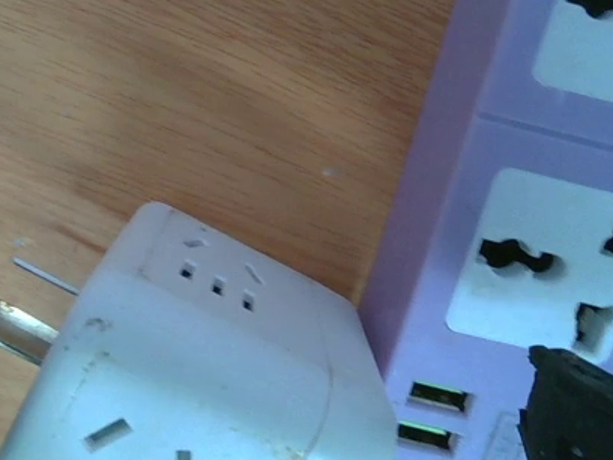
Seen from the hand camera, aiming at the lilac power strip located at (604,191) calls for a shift up.
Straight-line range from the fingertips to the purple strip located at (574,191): 0.069 m.
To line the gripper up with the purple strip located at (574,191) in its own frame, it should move 0.061 m right and 0.022 m up.
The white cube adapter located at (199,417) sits 0.009 m from the gripper's fingertips.
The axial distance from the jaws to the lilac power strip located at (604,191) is 0.025 m.
